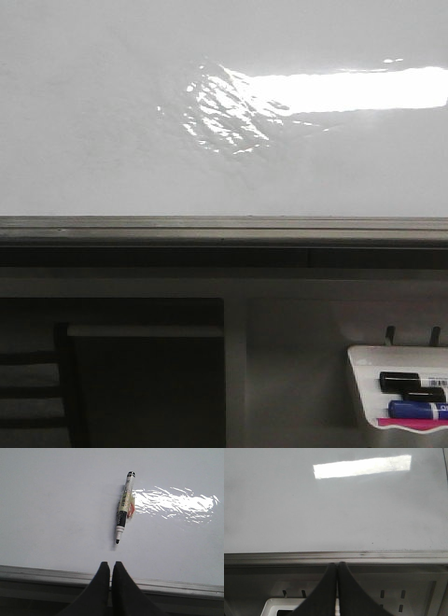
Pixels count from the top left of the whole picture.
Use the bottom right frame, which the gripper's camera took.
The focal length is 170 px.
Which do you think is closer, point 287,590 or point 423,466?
point 423,466

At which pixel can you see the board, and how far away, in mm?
(329, 511), 268 mm

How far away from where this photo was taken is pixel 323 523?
0.266 metres

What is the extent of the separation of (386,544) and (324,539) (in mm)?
92

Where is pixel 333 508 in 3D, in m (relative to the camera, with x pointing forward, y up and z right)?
(0.268, 0.031, -0.006)

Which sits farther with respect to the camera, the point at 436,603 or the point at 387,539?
the point at 436,603

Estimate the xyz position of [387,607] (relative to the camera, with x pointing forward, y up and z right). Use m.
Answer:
(0.365, -0.167, 0.105)

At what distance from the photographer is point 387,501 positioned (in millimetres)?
261

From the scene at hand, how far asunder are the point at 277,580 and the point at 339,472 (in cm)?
22.9

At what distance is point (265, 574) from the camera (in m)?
0.291

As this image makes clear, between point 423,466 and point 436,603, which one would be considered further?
point 436,603

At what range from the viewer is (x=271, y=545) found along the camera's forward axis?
26.8cm

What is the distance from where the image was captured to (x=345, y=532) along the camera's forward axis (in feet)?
0.852

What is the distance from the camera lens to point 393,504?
0.851ft

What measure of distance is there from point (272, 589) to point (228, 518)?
0.529 feet

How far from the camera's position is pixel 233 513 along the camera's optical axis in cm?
28.2

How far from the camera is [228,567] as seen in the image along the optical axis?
26.6 cm

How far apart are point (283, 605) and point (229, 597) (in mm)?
119
